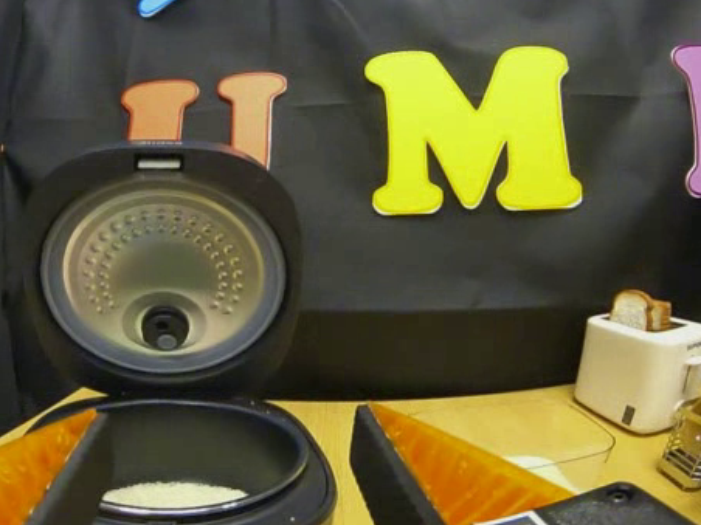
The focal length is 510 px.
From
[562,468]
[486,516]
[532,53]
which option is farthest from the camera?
[532,53]

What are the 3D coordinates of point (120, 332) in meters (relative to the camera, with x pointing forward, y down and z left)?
(0.361, 0.068, 0.182)

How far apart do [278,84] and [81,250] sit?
0.552 m

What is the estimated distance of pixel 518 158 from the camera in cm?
70.4

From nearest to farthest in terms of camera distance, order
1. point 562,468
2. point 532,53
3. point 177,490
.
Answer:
point 177,490 < point 562,468 < point 532,53

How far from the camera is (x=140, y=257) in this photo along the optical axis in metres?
0.343

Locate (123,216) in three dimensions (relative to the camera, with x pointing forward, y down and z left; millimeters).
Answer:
(316, -35, 159)

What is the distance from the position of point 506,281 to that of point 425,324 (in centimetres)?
14.5

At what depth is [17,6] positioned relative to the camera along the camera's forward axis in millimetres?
727

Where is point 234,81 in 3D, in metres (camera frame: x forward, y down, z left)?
(0.761, -0.349, 0.188)

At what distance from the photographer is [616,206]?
27.30 inches

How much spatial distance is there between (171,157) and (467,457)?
0.266 m

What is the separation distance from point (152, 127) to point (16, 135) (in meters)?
0.298

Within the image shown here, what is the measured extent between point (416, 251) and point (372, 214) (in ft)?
0.304

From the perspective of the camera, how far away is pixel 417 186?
2.404ft

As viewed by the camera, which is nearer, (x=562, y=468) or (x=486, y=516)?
(x=486, y=516)

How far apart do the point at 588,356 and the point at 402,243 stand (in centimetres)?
36.5

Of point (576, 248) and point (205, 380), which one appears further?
point (576, 248)

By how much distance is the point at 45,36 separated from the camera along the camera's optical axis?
0.756 m

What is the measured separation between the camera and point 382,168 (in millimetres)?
742

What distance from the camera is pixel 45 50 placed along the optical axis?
75.7 centimetres

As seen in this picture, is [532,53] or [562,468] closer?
[562,468]

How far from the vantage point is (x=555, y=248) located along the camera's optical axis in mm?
718
